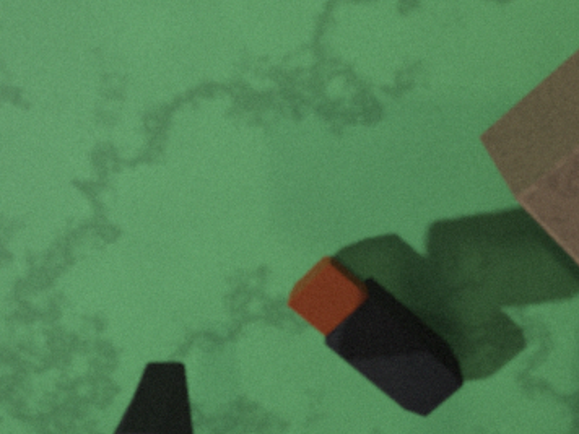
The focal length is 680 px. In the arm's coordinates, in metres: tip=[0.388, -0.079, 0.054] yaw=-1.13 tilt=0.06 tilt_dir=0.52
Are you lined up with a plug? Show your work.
Plug: at (378, 337)
Where the gripper would land: (396, 338)
Gap right in the image ≈ -0.005 m
Gap up in the image ≈ 0.000 m
Image right, in the arm's axes = (cos(yaw), sin(yaw)) = (cos(-1.13), sin(-1.13)) = (0.427, -0.904)
Image up, in the arm's axes = (-sin(yaw), cos(yaw)) = (0.904, 0.427)
Move = gap right × image right + gap up × image up = -0.005 × (0.427, -0.904) + 0.000 × (0.904, 0.427) = (-0.002, 0.005) m
Target = tip + move = (0.388, -0.079) + (-0.002, 0.005) = (0.386, -0.074) m
Distance to move = √((-0.002)² + 0.005²) = 0.005 m
Lined up (within 0.02 m)? 0.005 < 0.02, so yes
